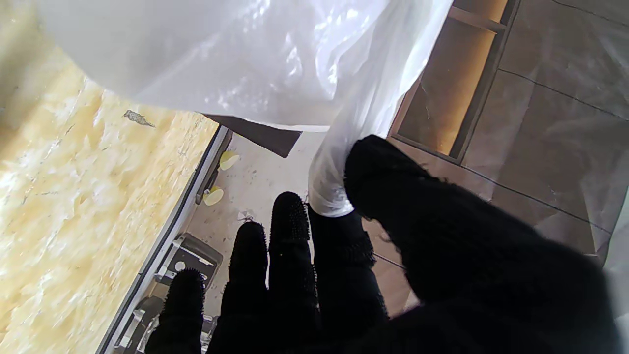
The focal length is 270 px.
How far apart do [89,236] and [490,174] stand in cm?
65.9

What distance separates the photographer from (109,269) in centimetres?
36.3

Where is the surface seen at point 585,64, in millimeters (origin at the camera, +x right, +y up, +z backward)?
(596, 234, -552)

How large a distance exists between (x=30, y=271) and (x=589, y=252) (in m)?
0.829

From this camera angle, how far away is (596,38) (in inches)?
22.14

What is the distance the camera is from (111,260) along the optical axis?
0.356 meters

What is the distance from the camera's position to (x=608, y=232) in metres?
0.504

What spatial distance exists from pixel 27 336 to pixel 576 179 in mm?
863

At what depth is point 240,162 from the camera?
57.4 cm

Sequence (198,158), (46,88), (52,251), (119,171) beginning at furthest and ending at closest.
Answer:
1. (198,158)
2. (119,171)
3. (52,251)
4. (46,88)

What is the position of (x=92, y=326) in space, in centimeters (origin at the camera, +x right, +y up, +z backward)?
(-31.9, -22.9, -40.1)

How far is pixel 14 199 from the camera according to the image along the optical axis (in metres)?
0.171

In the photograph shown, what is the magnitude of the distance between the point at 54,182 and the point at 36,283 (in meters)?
0.108

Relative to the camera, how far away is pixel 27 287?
222 mm

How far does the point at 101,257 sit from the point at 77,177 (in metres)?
0.157

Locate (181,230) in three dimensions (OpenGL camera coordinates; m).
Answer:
(-0.260, -0.116, -0.573)

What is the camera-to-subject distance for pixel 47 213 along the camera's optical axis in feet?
0.674

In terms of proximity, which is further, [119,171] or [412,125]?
[412,125]

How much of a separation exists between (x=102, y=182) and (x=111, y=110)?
0.078 m

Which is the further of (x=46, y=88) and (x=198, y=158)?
(x=198, y=158)

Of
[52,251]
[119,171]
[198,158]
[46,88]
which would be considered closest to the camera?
[46,88]

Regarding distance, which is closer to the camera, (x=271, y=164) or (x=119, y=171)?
(x=119, y=171)

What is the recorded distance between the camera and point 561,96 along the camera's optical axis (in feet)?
1.784
